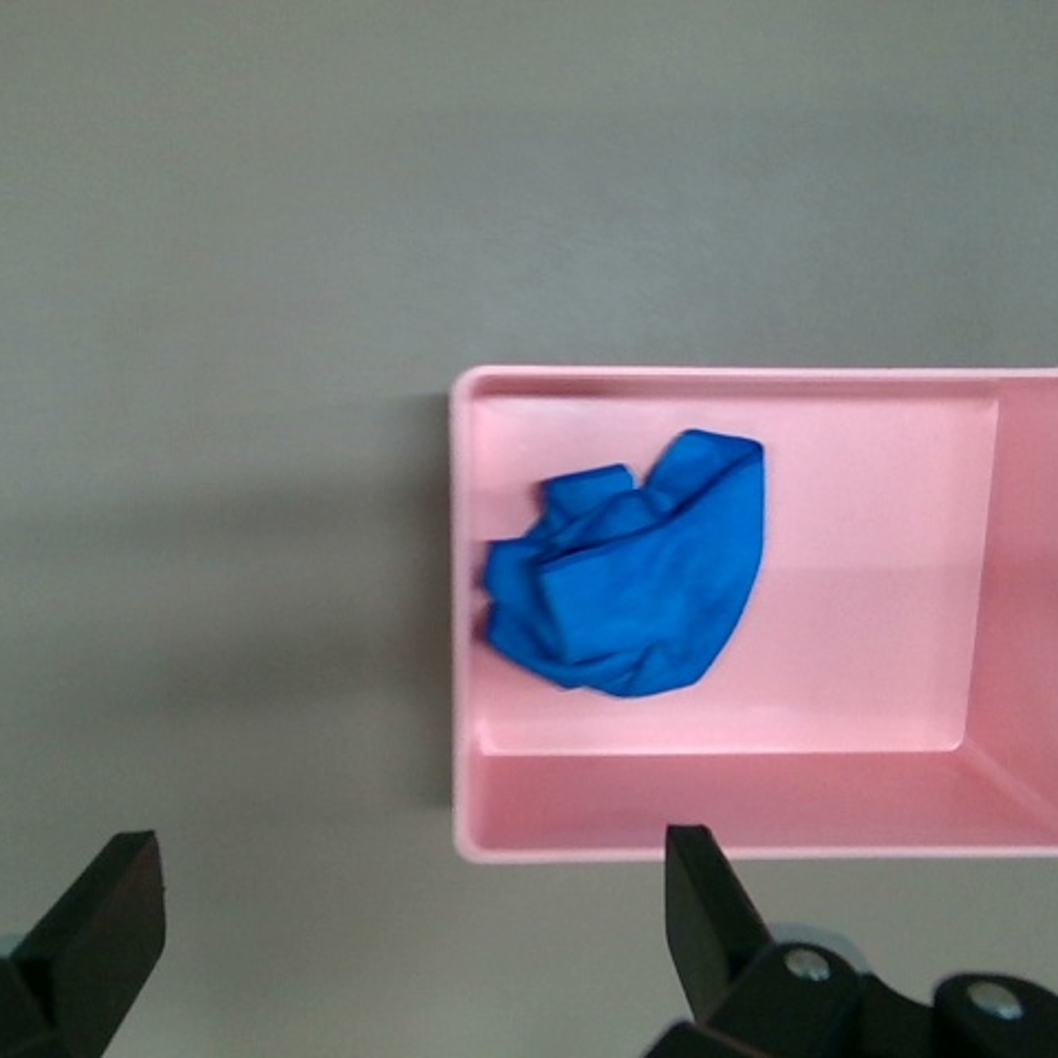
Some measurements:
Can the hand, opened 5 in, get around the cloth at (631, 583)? No.
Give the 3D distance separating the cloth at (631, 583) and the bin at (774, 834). My estimate is 5.9 in.
